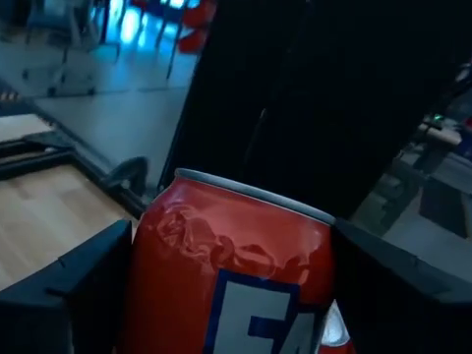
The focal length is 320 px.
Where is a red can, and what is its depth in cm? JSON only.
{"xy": [230, 289], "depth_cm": 7.5}
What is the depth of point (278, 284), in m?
0.076
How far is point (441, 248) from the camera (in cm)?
242.4
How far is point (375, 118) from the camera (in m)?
1.168
